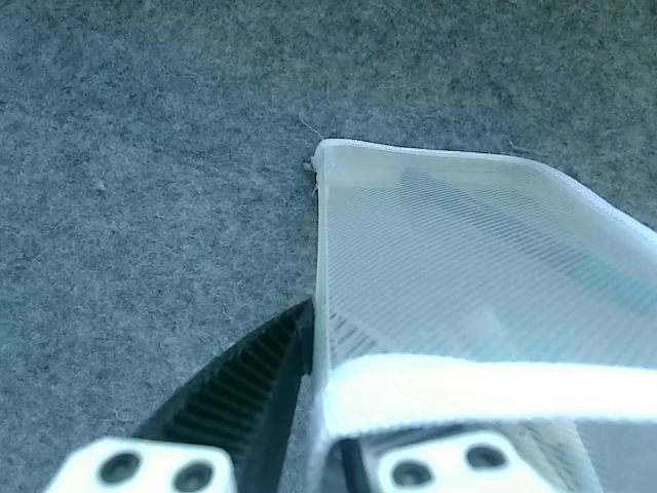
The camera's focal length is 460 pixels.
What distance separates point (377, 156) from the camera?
Looks like 272mm.

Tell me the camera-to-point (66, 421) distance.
It's 264mm away.

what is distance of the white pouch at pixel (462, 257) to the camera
The white pouch at pixel (462, 257) sits about 229mm away.

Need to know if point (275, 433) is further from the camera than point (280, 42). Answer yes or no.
No.

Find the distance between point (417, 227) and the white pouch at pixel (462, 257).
Straight line: 28mm.

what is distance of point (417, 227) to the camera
About 242mm.

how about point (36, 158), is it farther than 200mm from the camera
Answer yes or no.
Yes.

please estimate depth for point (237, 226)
Somewhere near 271mm.

